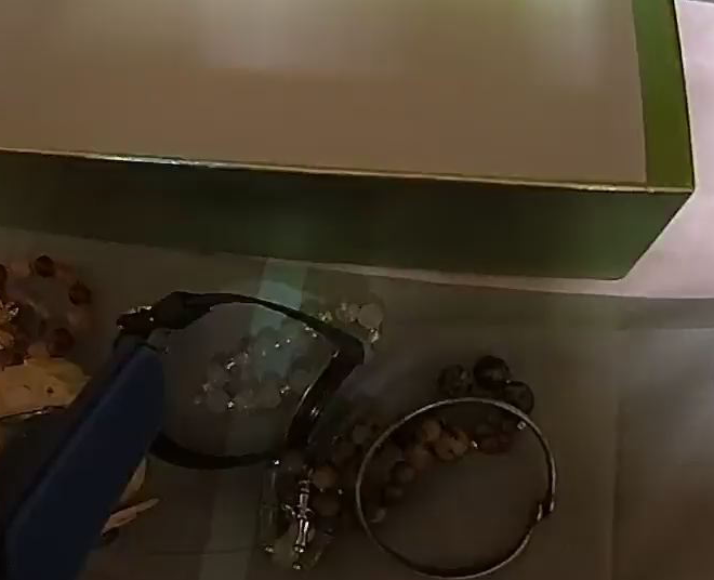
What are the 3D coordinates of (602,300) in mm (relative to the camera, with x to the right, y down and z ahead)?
(79, 5, 208)

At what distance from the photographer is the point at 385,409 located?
0.207m

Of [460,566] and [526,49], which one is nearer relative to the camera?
[460,566]

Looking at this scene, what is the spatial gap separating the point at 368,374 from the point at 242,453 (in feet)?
0.158

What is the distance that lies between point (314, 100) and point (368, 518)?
0.147m

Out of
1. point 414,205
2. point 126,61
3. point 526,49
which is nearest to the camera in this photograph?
point 414,205

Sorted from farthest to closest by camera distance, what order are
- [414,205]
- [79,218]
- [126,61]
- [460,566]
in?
[126,61] → [79,218] → [460,566] → [414,205]

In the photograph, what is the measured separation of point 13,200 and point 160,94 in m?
0.075

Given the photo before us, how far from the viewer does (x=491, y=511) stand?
0.638ft

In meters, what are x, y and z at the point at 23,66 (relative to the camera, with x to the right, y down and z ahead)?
(-0.153, -0.091, 0.261)

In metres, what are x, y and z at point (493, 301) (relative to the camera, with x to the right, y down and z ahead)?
(0.044, 0.004, 0.212)

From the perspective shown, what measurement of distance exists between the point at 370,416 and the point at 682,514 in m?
0.103

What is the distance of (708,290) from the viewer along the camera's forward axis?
0.203 metres

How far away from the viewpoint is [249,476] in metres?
0.206

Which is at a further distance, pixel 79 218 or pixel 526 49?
pixel 526 49

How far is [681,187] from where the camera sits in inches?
5.52

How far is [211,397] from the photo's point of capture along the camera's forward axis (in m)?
0.214

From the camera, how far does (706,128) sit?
0.218 meters

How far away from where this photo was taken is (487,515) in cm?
19.4

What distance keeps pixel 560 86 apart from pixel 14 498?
8.61 inches

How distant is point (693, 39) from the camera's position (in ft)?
0.751

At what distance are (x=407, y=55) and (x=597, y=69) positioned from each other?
73mm

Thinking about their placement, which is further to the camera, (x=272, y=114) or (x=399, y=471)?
(x=272, y=114)
